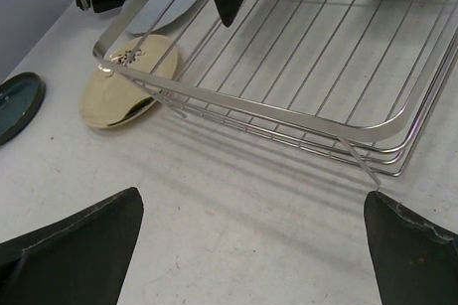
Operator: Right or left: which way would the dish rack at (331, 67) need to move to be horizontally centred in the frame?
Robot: Left.
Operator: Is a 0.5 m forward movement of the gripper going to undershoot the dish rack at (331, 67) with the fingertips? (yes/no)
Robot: No.
